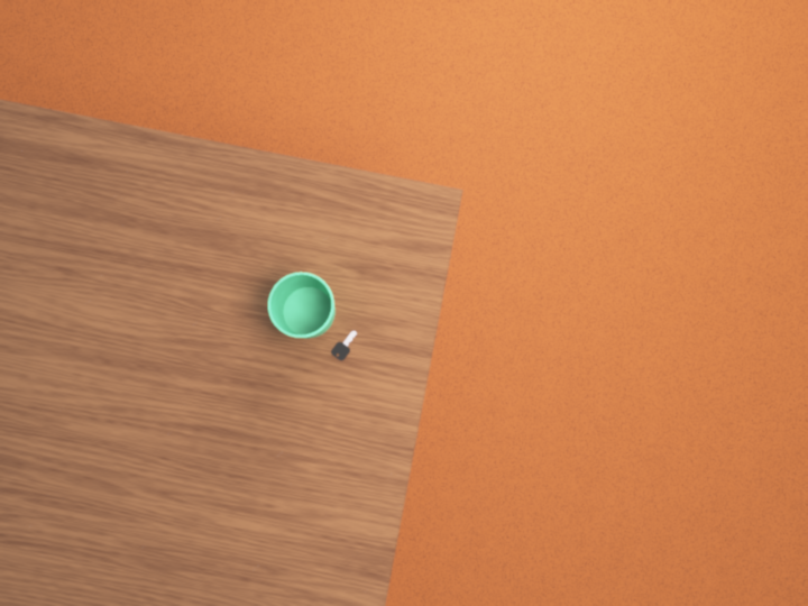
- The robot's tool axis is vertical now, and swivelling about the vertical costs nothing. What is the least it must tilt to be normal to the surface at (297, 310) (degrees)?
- approx. 0 degrees
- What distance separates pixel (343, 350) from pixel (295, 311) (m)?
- approx. 0.094 meters
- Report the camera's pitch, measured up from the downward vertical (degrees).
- approx. 7 degrees
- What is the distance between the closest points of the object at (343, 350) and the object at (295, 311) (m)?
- approx. 0.024 meters
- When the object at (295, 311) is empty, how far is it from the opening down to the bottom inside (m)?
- approx. 0.091 meters
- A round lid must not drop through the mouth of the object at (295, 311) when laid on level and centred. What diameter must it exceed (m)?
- approx. 0.085 meters
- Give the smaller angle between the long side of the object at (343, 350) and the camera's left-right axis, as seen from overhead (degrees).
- approx. 53 degrees
